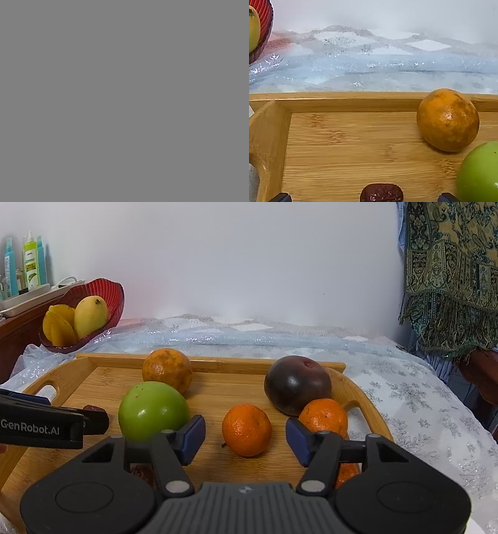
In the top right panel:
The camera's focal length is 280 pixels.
Compute the depth of the speckled orange at (448, 126) in camera coordinates. Report lengths in millimetres.
From the lens, the speckled orange at (448, 126) is about 206mm away.
which one closer to camera, the point at (411, 175) or the green apple at (497, 179)?
Checking the point at (411, 175) against the green apple at (497, 179), the one with less depth is the green apple at (497, 179).
Estimate depth: the point at (383, 186). Report lengths in millimetres.
From the lens, the point at (383, 186) is about 176mm away.
Say the depth of the point at (272, 73). Report lengths in millimetres.
Looking through the camera, the point at (272, 73) is about 313mm away.
Depth reading at the point at (354, 21)? Report lengths in millimetres.
The distance between the lens and the point at (354, 21) is 573mm.
Which is the closer of the two, the point at (426, 194) or the point at (326, 138)?
Between the point at (426, 194) and the point at (326, 138), the one closer to the camera is the point at (426, 194).
